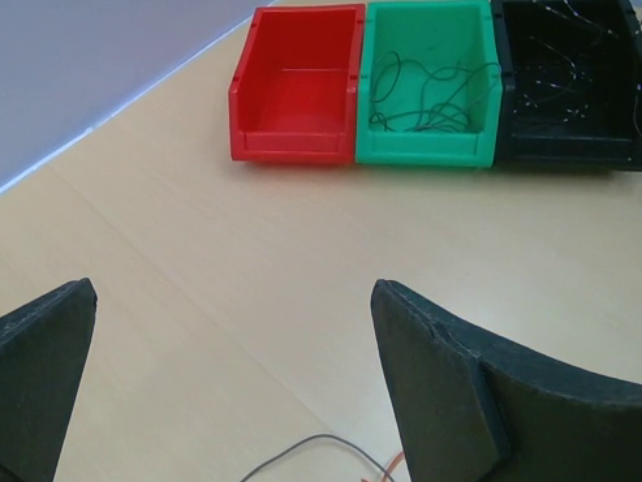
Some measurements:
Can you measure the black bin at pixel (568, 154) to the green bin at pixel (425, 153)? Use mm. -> 118 millimetres
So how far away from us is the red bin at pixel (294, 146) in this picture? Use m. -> 0.489 metres
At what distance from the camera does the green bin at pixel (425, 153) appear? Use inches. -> 18.1 inches
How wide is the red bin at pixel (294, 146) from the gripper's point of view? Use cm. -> 11.9 centimetres
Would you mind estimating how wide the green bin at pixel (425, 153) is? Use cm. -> 11.9 centimetres
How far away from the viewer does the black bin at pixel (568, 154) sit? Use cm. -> 43.3 centimetres
